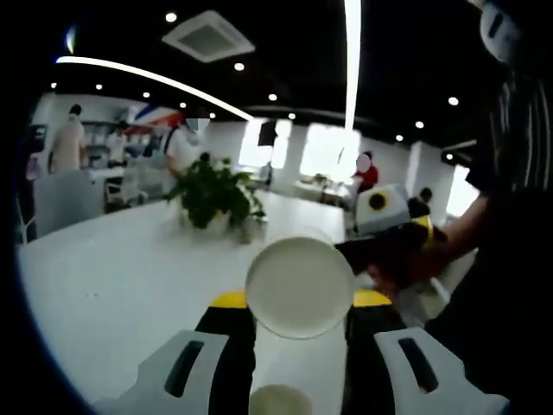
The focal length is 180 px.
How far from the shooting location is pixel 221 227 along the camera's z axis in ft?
2.387

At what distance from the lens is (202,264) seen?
52.2cm

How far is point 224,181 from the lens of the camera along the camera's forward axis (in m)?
0.662

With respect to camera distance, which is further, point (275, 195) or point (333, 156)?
point (333, 156)

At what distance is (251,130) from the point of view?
5.025 metres

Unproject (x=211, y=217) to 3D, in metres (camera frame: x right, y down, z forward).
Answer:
(-0.330, 0.017, 0.665)

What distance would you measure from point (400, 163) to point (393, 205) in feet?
18.037

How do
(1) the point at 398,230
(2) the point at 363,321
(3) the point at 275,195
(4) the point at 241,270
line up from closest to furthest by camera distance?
(2) the point at 363,321 → (1) the point at 398,230 → (4) the point at 241,270 → (3) the point at 275,195

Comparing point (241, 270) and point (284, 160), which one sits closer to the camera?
point (241, 270)

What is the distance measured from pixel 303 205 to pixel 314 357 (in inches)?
57.46

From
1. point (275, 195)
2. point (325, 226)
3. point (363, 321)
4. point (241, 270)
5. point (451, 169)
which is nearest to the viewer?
point (363, 321)

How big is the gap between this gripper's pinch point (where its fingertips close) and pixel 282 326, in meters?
0.045

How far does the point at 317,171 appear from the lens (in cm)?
517.1

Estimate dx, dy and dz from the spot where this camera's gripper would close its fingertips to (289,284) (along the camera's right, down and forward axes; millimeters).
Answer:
(-1, -15, -36)

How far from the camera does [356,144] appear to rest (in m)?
4.853

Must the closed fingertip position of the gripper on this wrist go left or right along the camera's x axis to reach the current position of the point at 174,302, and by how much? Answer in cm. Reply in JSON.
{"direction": "left", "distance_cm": 28.8}

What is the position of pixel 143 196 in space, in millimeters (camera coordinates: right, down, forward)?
(-1487, -158, 1325)

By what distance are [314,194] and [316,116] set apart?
289.8cm

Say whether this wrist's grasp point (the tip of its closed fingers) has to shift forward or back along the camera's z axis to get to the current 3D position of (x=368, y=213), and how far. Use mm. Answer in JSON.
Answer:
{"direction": "forward", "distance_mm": 114}

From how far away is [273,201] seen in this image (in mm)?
1626

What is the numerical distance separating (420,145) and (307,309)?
5521 millimetres

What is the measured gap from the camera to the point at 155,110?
3.392 m

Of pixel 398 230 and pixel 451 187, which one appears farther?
pixel 451 187

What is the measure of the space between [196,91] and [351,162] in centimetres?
447.6

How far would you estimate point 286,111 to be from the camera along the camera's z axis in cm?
475.7

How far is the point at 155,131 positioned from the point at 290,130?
155.88 inches

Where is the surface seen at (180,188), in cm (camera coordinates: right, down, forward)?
(-46.0, -9.9, 62.3)
